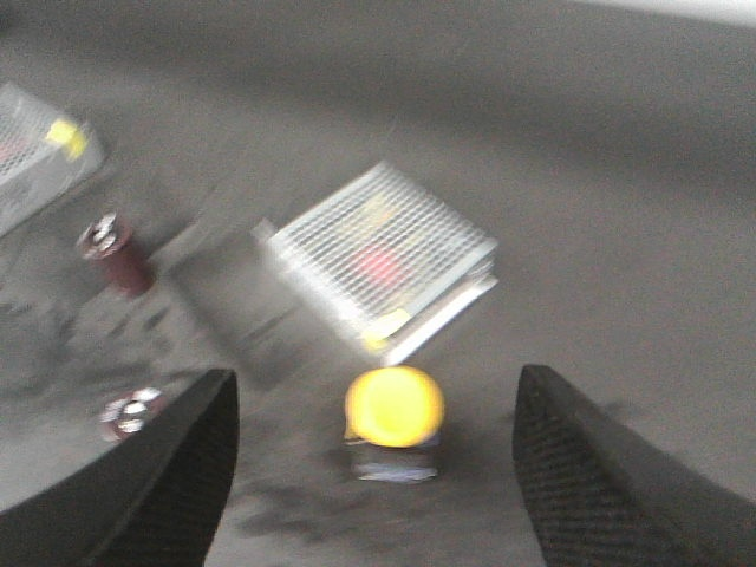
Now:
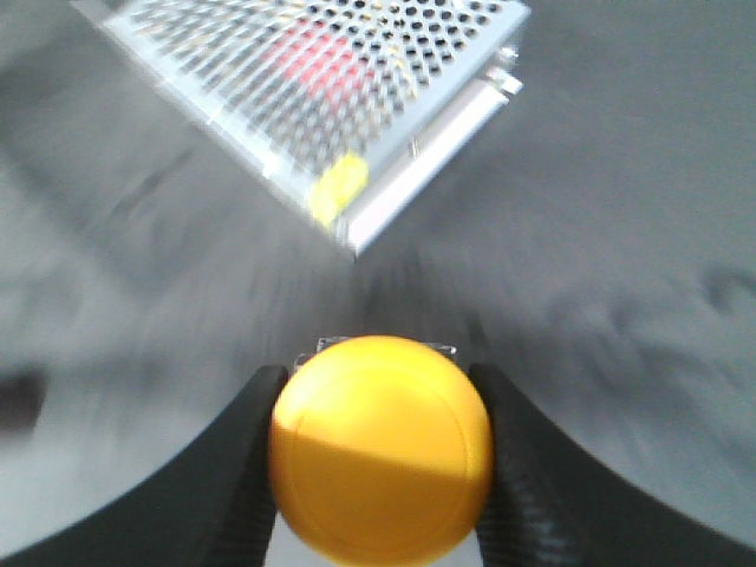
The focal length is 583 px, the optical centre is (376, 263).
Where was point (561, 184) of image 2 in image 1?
[520, 345]
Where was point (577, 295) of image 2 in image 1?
hidden
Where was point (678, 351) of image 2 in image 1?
hidden
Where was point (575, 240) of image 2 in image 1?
hidden
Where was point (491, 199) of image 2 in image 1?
[474, 350]
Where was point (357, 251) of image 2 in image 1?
hidden
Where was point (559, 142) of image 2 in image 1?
[519, 317]
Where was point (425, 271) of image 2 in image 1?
hidden
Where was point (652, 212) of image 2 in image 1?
[580, 366]
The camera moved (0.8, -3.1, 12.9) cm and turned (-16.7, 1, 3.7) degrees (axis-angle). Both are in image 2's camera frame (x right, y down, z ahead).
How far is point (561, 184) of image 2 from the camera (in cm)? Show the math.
Same point in image 1: (520, 345)
Lens distortion: small
Corrected for the turn = (520, 345) rotated by (16.7, -1, -3.7) degrees = (509, 165)
Disparity in x = 509 - 561 = -52 px
Pixels from centre = 509 - 376 = 133 px
Depth = (focal length · move right - pixels from centre · move ahead) / disparity = (583 · 0.8 - 133 · 12.9) / (-52) = (466.4 - 1715.7) / (-52) = -1249.3 / (-52) = 24.0 cm
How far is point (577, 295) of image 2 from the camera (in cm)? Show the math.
Same point in image 1: hidden, so can't triangulate
Estimated depth ≈ 23.4 cm
